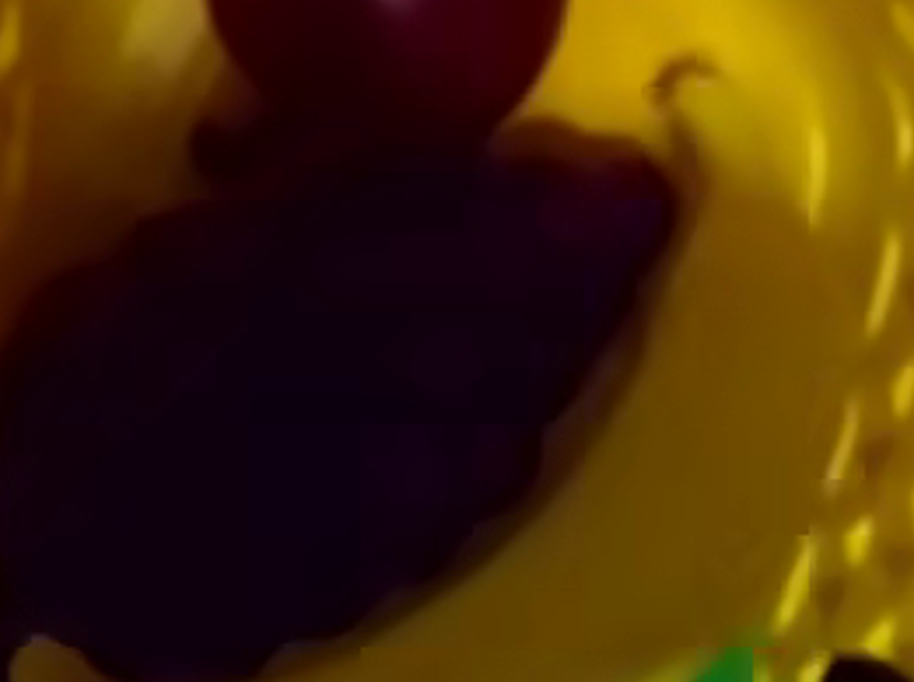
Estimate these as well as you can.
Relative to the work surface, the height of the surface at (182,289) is 4 centimetres.
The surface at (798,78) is 0 centimetres above the work surface.
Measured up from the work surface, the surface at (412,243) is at 4 centimetres.
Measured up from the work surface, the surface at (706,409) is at 5 centimetres.
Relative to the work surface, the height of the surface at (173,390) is 4 centimetres.
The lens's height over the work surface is 20 centimetres.
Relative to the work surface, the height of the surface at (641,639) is 6 centimetres.
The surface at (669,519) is 5 centimetres above the work surface.
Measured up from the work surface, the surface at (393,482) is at 5 centimetres.
